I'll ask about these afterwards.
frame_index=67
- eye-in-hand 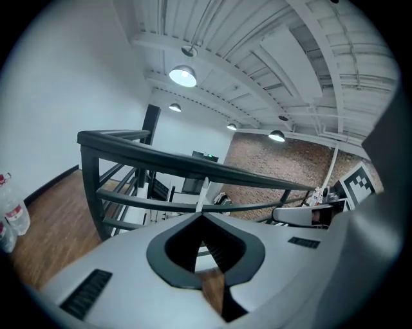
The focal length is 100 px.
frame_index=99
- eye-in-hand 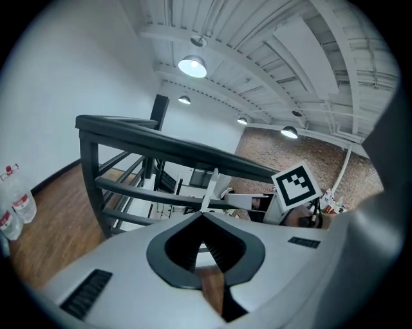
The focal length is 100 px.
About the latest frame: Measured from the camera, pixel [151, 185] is 1.36m away.
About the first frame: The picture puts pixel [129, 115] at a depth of 2.77m.
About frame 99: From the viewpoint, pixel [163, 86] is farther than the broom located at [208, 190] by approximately 3.78m.
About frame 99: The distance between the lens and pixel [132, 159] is 3.24m.
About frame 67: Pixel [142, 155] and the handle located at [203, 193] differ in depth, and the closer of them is pixel [142, 155].
